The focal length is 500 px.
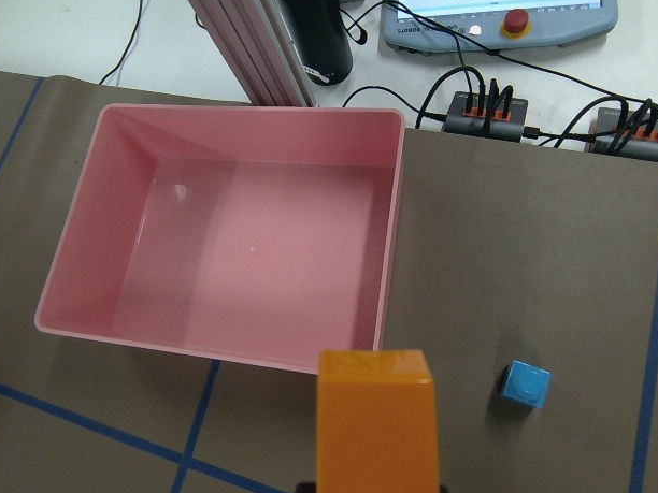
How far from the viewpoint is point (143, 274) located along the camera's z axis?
0.568 meters

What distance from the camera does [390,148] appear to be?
1.661 feet

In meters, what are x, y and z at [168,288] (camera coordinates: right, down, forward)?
(-0.179, 0.047, 0.555)

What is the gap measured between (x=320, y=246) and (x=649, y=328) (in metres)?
0.317

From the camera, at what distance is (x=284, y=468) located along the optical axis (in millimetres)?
473

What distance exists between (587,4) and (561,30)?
0.050 meters

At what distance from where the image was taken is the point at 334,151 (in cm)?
53.1

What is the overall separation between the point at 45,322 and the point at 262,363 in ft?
0.736

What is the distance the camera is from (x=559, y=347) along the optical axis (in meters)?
0.454

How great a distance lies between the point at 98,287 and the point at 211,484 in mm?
236

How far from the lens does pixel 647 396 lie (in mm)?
427

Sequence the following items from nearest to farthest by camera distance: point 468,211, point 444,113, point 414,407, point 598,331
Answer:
point 414,407, point 598,331, point 468,211, point 444,113

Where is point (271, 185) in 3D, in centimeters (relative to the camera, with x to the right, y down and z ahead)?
(-6.6, -7.0, 56.7)

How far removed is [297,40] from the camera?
64.3cm

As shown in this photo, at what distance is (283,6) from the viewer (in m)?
0.585

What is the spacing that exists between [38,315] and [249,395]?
21.3 centimetres

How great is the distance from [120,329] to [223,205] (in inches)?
6.99

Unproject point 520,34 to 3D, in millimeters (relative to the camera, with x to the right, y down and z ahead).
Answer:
(249, -275, 641)

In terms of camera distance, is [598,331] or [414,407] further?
[598,331]

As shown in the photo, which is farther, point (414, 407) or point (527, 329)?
point (527, 329)

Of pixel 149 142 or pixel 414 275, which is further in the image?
pixel 149 142

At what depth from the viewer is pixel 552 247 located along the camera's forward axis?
482 mm

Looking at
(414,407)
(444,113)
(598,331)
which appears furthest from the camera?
(444,113)
